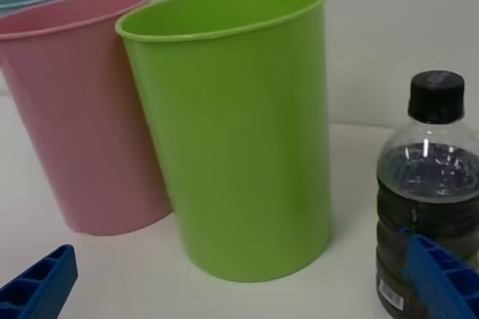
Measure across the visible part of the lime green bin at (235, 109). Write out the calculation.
Physical span ≈ 13.7 cm
Edge pixels: (154, 145), (325, 123)
Span in the image = √((325 − 154)² + (145 − 123)²) = 172 px
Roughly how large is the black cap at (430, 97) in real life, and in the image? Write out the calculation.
Physical span ≈ 2.9 cm
Edge pixels: (410, 97), (463, 97)
Span in the image = 463 − 410 = 53 px
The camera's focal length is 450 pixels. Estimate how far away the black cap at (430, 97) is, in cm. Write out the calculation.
Depth = focal length × physical span / span in the image = 450 × 2.9 / 53 = 24.6 cm
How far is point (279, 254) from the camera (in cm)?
36.8
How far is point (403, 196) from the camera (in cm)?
27.4
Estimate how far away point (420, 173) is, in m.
0.268
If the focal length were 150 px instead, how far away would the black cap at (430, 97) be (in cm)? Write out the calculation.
Depth = focal length × physical span / span in the image = 150 × 2.9 / 53 = 8.2 cm
